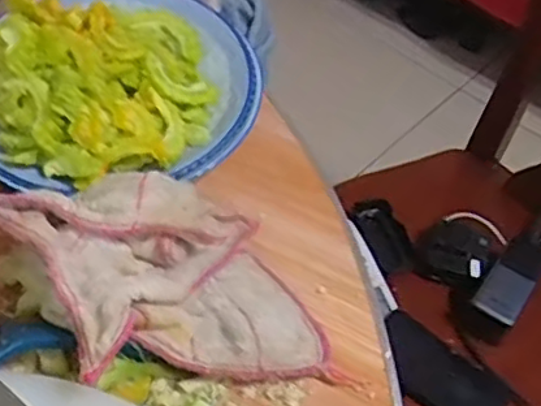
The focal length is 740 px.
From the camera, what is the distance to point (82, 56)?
21.50 inches

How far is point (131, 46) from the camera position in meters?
0.572

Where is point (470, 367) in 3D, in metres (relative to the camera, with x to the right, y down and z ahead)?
(0.214, 0.177, 0.793)

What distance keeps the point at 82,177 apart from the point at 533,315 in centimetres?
53.7

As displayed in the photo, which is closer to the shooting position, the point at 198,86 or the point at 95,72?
the point at 95,72

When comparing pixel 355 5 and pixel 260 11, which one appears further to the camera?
pixel 355 5

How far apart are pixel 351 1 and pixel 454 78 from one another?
31.3 centimetres

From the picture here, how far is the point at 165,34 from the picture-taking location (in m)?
0.619

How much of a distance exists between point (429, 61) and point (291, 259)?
1.212 m

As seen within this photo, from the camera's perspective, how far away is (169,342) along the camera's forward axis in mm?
471

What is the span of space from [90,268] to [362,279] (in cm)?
19.2

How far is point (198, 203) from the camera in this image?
501 millimetres

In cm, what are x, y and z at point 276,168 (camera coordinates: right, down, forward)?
(0.5, -2.8, 59.8)

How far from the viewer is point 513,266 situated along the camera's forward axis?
2.806 ft

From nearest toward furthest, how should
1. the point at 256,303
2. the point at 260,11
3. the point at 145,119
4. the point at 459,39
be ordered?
the point at 256,303 → the point at 145,119 → the point at 260,11 → the point at 459,39

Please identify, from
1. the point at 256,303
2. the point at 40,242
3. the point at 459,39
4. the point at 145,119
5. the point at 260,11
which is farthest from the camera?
the point at 459,39

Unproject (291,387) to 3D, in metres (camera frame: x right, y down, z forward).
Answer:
(0.014, 0.119, 0.475)

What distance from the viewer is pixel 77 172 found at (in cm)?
53.2

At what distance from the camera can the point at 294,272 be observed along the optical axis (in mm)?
535

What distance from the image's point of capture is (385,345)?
50.2 cm

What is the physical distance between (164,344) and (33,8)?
29.0 centimetres

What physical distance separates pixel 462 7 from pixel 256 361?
48.61 inches

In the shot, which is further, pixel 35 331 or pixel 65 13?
pixel 65 13
